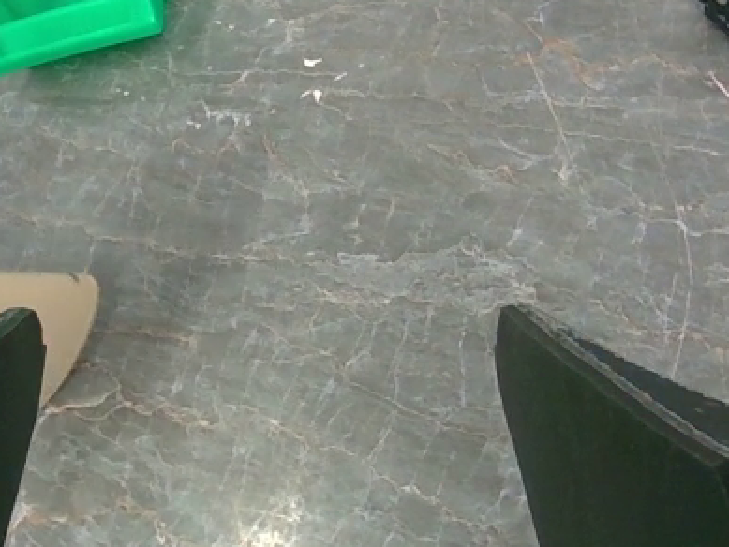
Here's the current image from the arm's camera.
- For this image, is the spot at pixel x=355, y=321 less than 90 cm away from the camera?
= yes
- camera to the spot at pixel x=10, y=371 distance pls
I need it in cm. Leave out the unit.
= 12.6
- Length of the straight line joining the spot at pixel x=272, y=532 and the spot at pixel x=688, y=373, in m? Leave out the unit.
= 0.187
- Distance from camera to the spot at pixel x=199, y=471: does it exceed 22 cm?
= yes
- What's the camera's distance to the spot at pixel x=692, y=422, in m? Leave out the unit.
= 0.095
